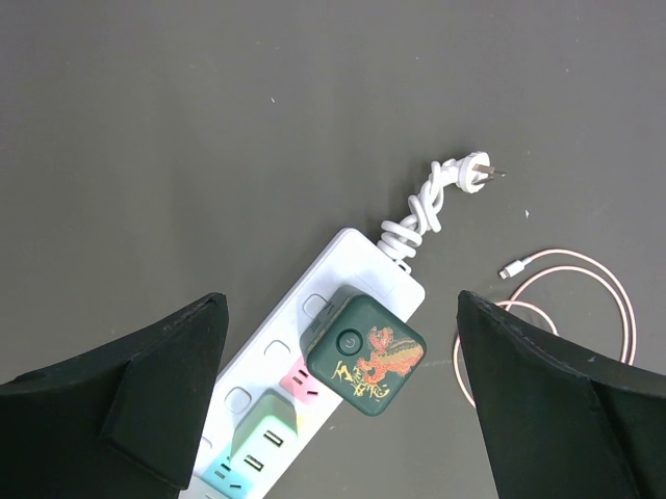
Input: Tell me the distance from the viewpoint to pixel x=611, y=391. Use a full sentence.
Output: The camera is separated from pixel x=611, y=391 by 6cm.
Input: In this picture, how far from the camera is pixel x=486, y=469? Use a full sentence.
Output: The z-distance from the camera to pixel x=486, y=469 is 34cm.
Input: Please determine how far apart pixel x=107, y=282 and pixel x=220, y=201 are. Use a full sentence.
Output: The segment joining pixel x=107, y=282 and pixel x=220, y=201 has a length of 10cm.
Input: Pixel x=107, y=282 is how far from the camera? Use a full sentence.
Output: Measured from the camera, pixel x=107, y=282 is 29cm away.
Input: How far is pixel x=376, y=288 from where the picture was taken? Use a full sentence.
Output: From where the picture was taken, pixel x=376, y=288 is about 29cm away.
